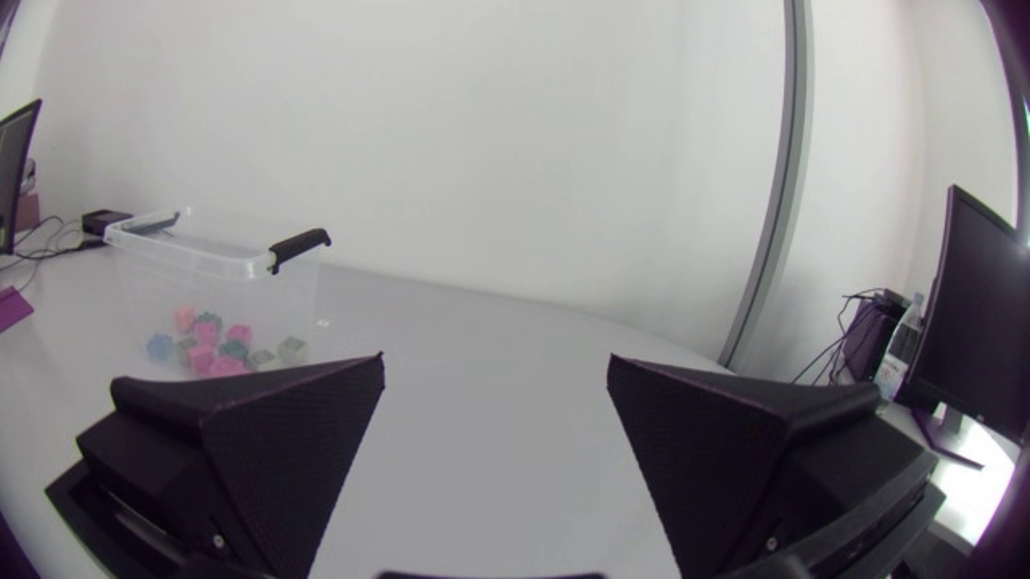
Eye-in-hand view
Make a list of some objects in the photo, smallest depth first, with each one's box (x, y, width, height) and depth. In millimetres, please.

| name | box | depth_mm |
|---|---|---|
| pink cube | [193, 322, 26, 24] | 279 |
| pink cube | [225, 325, 28, 24] | 292 |
| pink cube | [188, 344, 26, 31] | 297 |

